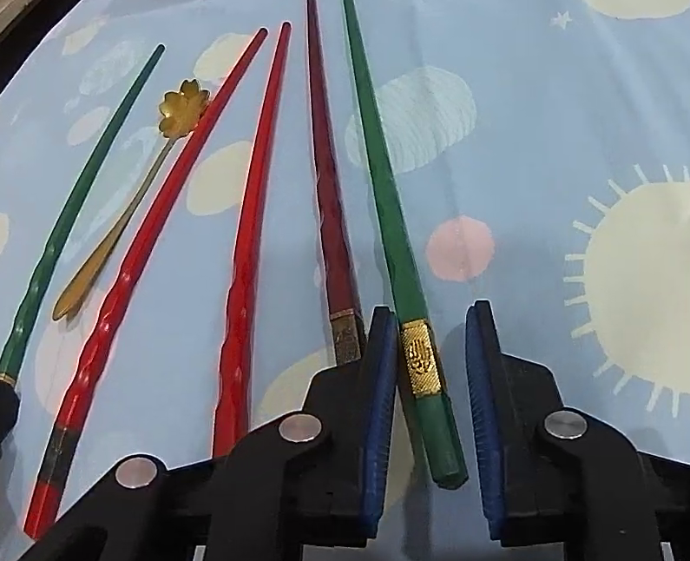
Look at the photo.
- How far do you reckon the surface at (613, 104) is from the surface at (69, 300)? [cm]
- About 20 cm.
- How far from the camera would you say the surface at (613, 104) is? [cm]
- About 15 cm.
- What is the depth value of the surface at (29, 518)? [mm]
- About 138 mm.
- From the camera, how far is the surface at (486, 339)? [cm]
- About 10 cm.
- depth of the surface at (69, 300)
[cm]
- About 18 cm.
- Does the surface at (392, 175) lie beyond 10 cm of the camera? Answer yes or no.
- Yes.
